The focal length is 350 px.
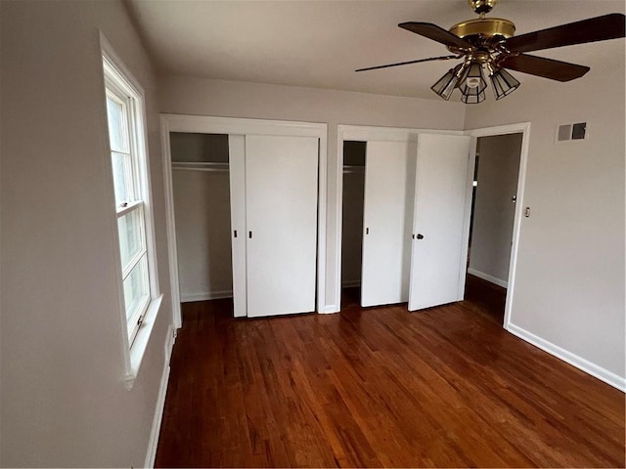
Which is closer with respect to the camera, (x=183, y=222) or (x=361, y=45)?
(x=361, y=45)

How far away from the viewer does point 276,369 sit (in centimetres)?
277

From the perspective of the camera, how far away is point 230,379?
2.63 m

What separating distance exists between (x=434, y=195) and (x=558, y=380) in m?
1.97

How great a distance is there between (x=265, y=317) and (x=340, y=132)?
6.91ft

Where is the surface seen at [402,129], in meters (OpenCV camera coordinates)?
(0.97, -1.14, 3.76)

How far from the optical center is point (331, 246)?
377 cm

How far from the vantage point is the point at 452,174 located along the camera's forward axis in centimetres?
383

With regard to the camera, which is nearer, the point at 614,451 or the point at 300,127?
the point at 614,451

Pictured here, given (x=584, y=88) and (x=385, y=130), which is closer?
(x=584, y=88)

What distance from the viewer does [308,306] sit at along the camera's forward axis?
152 inches

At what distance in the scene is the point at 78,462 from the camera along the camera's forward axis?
0.93 metres

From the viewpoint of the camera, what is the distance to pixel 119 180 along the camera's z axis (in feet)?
6.45

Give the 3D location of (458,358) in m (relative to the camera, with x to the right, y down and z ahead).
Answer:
(1.24, 1.06, 2.98)

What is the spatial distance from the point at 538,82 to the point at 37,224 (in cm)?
359

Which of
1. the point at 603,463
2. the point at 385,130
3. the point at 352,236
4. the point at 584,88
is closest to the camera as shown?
the point at 603,463

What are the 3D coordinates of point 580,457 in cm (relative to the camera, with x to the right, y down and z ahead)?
(150, 125, 195)

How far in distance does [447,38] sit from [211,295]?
3.73 meters

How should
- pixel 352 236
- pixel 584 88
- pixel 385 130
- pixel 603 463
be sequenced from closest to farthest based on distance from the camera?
pixel 603 463, pixel 584 88, pixel 385 130, pixel 352 236

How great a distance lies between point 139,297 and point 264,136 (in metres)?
1.87

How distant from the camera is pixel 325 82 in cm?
317

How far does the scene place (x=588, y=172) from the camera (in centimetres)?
274

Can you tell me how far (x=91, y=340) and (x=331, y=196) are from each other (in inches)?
110
